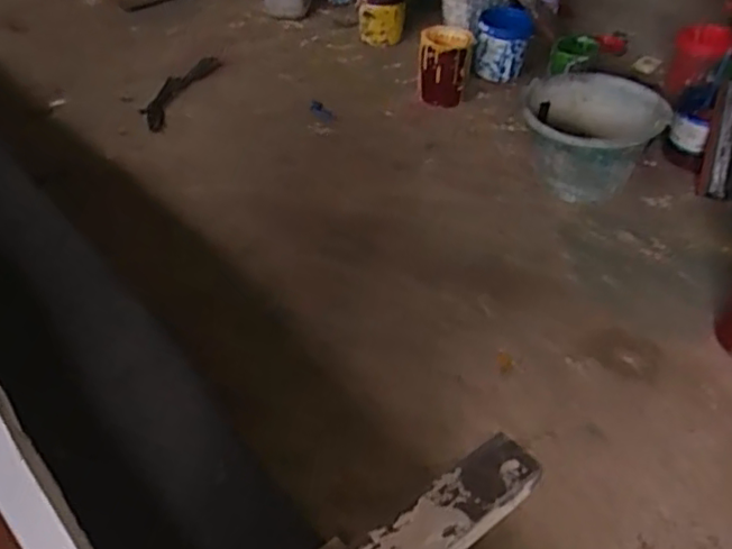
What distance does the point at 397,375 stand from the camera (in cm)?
92.9

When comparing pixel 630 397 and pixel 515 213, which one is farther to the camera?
pixel 515 213

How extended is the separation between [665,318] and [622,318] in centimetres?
5.9

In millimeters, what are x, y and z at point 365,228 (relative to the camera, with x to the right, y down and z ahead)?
(-1, -76, 1124)

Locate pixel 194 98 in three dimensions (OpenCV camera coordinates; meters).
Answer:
(-0.358, -0.369, 1.420)

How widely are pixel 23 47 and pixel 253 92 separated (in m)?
0.555

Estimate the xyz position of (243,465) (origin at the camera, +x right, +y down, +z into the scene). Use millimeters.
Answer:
(-120, 186, 676)

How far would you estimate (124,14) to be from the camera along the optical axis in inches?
64.78

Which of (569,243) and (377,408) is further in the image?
(569,243)

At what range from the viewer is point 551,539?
2.483 feet

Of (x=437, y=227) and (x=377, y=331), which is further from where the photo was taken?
(x=437, y=227)

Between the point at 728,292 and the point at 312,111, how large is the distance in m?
0.827

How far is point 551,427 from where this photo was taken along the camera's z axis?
2.775 feet

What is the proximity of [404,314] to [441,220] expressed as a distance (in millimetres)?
241

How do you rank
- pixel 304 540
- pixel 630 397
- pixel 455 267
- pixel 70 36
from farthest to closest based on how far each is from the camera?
pixel 70 36, pixel 455 267, pixel 630 397, pixel 304 540

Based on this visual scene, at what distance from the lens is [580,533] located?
75.5cm

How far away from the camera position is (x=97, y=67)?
1471 millimetres

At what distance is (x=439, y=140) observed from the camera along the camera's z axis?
4.334ft

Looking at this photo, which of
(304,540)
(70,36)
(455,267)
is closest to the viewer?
(304,540)

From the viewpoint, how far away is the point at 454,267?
1073mm

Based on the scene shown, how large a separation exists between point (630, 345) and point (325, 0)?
1.237 metres

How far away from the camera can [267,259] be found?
3.482 ft

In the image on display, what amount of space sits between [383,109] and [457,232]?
14.96 inches
